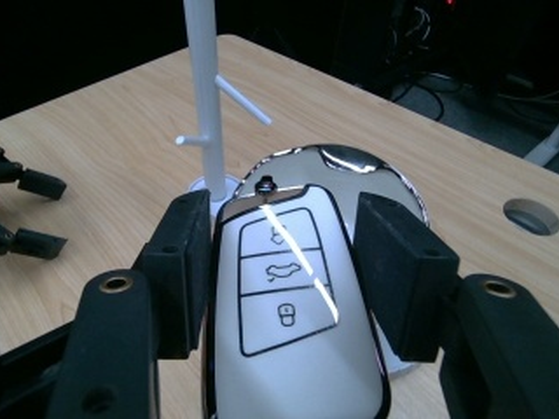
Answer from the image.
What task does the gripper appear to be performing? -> The gripper appears to be holding a car key fob above a table, near a white stand with pegs.
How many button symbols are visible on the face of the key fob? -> There are three button symbols on the face of the key fob.
Tell me the depth offset from pixel column 205, row 32 to pixel column 103, row 142. In centimetres, please. Reply in plain English. -> By about 19.2 centimeters.
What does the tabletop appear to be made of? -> Light wood or wood-effect laminate
Give the depth of the silver car key fob @ column 285, row 306 relative to the camera. In centimetres, please. Reply in plain English. -> Around 9.1 centimeters.
For pixel column 413, row 88 and pixel column 456, row 304, which is farther from the camera? Reply in plain English. -> That would be pixel column 413, row 88.
